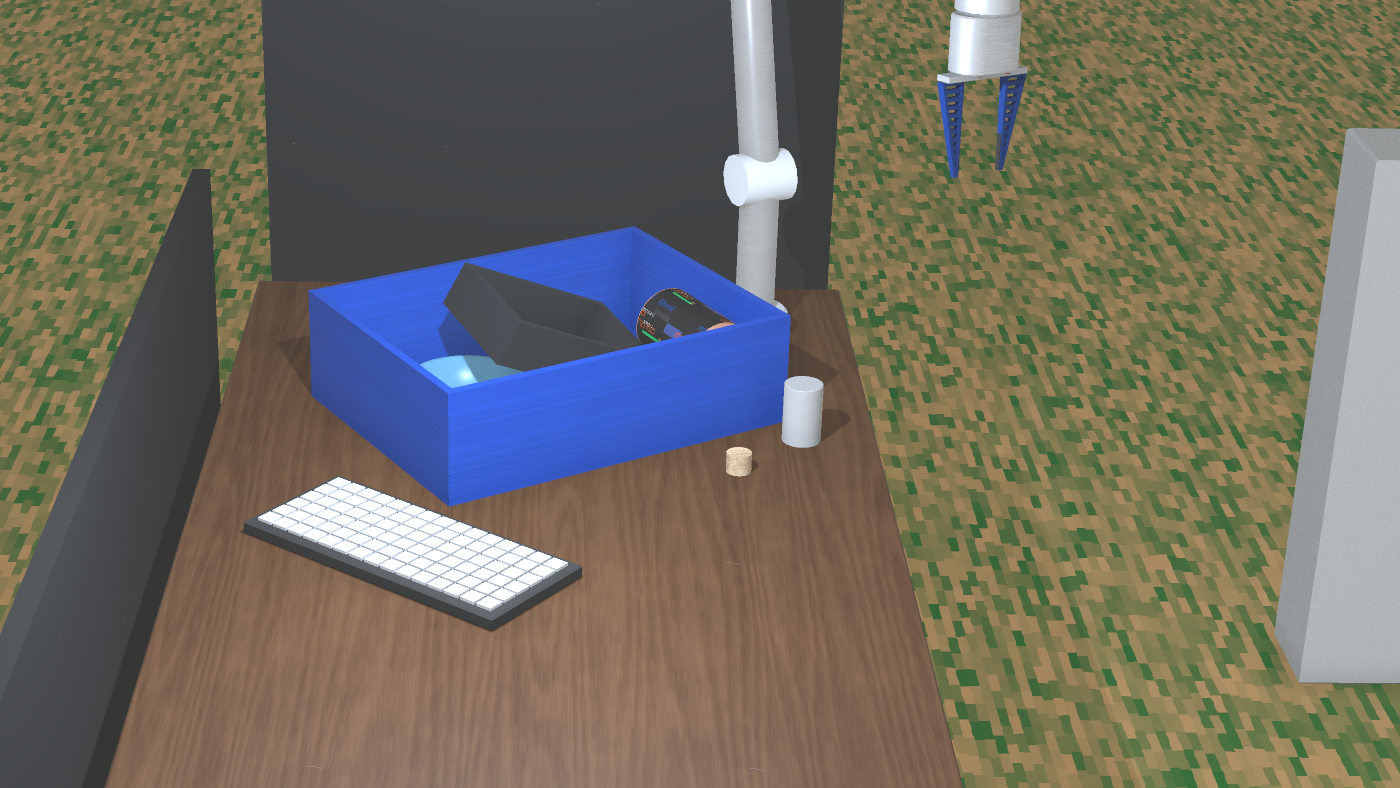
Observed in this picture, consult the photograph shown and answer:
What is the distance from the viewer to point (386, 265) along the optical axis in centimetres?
322.5

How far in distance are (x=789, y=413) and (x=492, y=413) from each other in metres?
0.328

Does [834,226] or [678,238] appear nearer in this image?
[678,238]

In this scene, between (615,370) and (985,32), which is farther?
(615,370)

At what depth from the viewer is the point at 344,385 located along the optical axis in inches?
103.65

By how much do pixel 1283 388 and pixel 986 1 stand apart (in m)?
2.457

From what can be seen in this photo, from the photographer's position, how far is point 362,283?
105.66 inches

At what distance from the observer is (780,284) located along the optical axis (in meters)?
3.259

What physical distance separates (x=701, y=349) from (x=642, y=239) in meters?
0.288

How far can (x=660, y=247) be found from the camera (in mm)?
2814

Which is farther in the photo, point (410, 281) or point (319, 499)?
point (410, 281)

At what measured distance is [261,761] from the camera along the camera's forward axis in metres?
2.058

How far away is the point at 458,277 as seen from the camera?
2.660 meters

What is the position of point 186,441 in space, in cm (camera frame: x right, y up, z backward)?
(-56.0, -5.2, -279.8)

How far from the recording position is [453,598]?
2.287 m

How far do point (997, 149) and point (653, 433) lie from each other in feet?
1.491

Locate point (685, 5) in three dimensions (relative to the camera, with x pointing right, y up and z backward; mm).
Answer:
(-18, 470, -3105)

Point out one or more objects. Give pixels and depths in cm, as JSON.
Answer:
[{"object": "cylinder", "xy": [802, 411], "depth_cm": 261.6}, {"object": "bin", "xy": [536, 303], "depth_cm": 272.9}]
